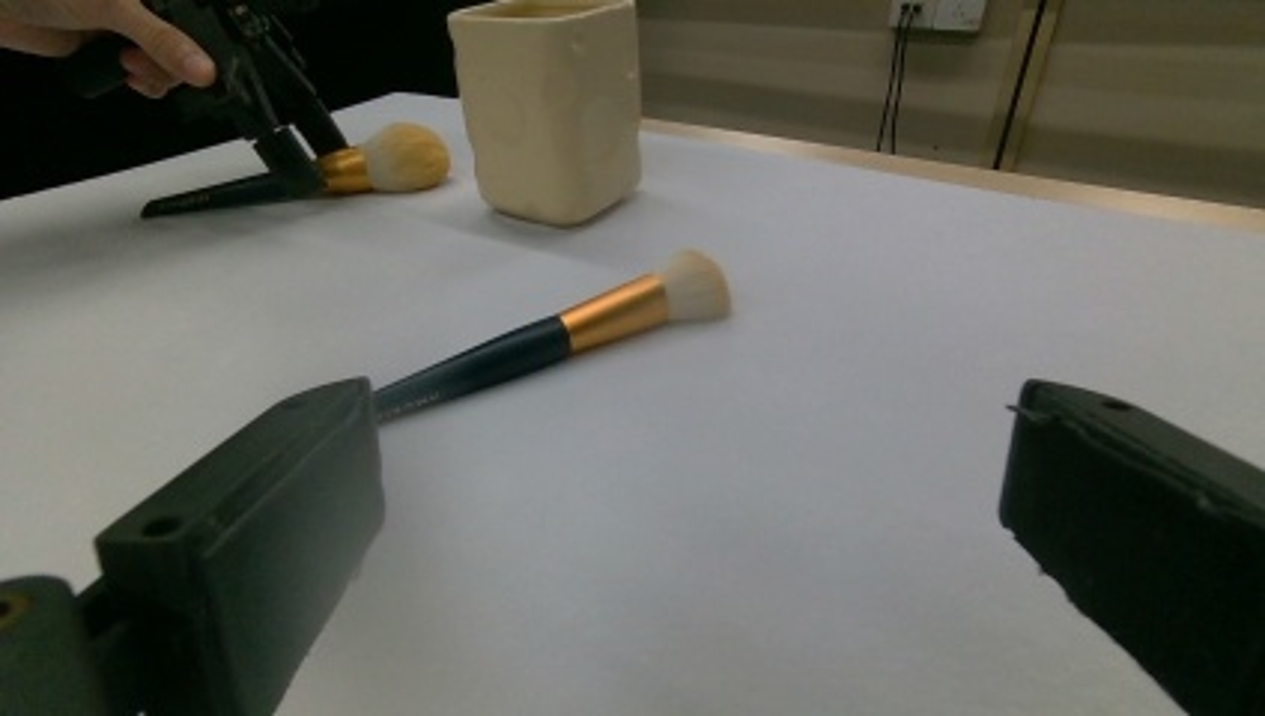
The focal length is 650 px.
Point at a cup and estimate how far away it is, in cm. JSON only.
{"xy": [547, 52], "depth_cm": 30.8}
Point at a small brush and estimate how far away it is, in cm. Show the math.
Location: (681, 290)
Edges: (415, 373), (722, 278)
Size in pixels = sqrt((722 - 415)^2 + (373 - 278)^2) = 321 px
True size ≈ 13.0 cm
Depth = focal length * true size / size in pixels = 650 * 13.0 / 321 = 26.3 cm
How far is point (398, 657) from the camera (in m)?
0.16
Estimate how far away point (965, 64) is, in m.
1.28
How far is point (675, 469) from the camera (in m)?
0.21
